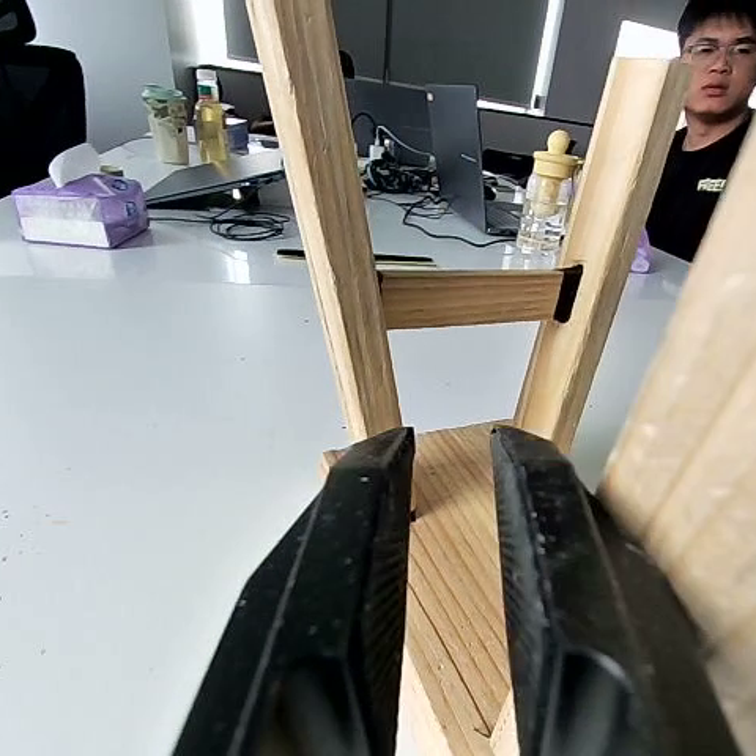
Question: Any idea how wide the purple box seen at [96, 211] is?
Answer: Approx. 76mm

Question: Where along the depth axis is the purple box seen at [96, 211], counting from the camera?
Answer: Approx. 553mm

